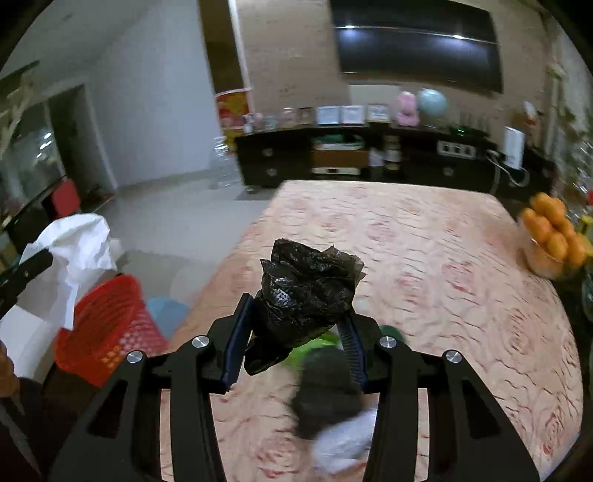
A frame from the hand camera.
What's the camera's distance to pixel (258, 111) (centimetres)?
163.7
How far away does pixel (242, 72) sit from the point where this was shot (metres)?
1.430
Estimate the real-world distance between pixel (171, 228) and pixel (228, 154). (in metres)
0.793
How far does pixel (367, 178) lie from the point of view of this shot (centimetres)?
140.9
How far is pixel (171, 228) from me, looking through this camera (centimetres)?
145.1
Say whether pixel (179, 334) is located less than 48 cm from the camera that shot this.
yep
